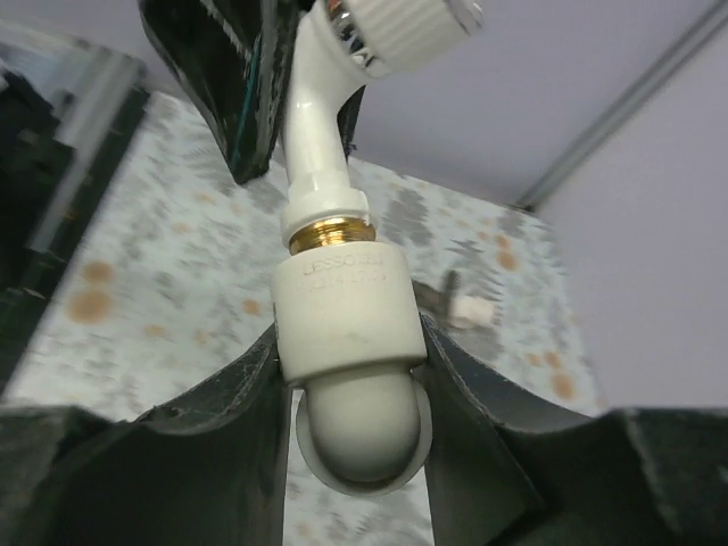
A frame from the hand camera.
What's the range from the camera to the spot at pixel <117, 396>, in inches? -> 16.3 in
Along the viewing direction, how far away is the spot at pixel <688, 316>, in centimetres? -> 55.8 cm
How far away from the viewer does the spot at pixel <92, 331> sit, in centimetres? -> 43.5 cm
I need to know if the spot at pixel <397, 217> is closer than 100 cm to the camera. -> yes
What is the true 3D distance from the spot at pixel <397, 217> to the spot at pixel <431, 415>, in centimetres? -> 60.4 cm
